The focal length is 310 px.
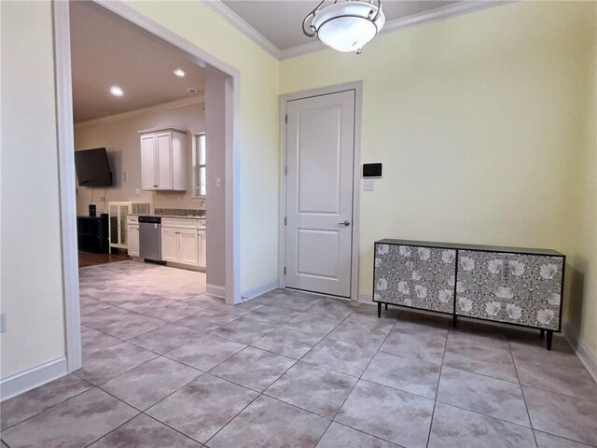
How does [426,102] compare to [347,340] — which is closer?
[347,340]

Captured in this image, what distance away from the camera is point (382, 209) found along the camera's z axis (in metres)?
3.22

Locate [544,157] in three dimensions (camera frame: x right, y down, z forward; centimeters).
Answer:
(203, -55, 254)

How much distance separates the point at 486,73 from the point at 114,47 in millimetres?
3920

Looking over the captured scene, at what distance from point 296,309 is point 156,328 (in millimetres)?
1301

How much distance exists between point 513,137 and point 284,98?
2429mm

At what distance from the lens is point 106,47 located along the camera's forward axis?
3.53 m

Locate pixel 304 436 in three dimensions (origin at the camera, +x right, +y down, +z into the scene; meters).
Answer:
(0.03, 0.98, 1.42)

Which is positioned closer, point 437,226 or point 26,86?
point 26,86

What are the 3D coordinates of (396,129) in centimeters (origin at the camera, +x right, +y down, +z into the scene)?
(99, -96, 311)

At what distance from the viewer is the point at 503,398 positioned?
173 cm

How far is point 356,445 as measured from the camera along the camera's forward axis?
137 centimetres

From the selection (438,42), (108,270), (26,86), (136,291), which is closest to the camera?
(26,86)

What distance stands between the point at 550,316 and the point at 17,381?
3470 mm

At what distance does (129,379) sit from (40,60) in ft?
6.29

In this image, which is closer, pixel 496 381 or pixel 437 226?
pixel 496 381

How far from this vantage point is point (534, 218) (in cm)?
260

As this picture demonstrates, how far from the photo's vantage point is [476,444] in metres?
1.38

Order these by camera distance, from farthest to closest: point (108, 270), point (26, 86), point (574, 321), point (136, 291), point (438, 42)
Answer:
point (108, 270) > point (136, 291) > point (438, 42) > point (574, 321) > point (26, 86)

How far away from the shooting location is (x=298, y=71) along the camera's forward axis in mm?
3646

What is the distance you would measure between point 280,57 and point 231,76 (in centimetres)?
93

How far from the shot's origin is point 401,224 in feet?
10.3

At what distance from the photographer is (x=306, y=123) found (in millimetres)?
3602
